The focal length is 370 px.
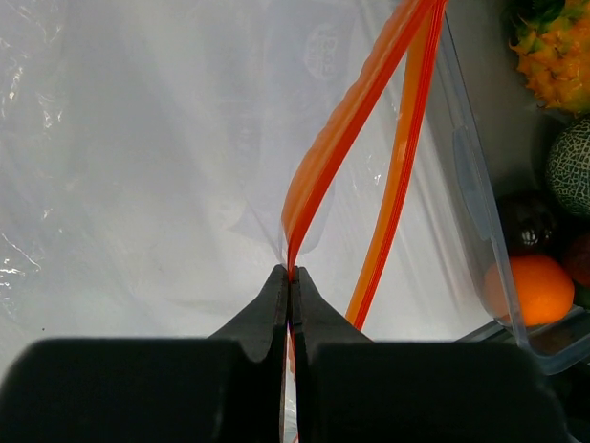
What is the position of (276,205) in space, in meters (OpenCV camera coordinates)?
(-0.016, -0.014, 0.327)

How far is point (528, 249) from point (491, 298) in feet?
0.197

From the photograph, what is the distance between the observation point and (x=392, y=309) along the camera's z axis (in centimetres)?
38.4

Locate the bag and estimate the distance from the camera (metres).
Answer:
(135, 166), 0.291 metres

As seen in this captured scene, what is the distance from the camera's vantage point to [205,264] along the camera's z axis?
12.68 inches

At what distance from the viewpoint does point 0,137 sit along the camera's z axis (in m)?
0.264

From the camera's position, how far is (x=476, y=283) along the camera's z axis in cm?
39.7

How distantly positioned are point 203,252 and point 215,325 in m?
0.071

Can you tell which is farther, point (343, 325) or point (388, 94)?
point (388, 94)

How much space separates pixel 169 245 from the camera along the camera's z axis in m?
0.311

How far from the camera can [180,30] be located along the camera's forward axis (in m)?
0.280

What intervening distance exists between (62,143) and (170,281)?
0.439 feet

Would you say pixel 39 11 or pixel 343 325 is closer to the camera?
pixel 343 325

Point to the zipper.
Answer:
[349, 128]

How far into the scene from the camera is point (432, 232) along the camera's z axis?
0.376 m

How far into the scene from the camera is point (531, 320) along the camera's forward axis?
1.130 feet

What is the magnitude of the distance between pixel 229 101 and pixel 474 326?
0.356 meters

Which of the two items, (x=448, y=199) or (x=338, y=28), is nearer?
(x=338, y=28)

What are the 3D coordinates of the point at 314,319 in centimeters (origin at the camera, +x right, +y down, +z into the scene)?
(0.5, 2.4, 9.1)
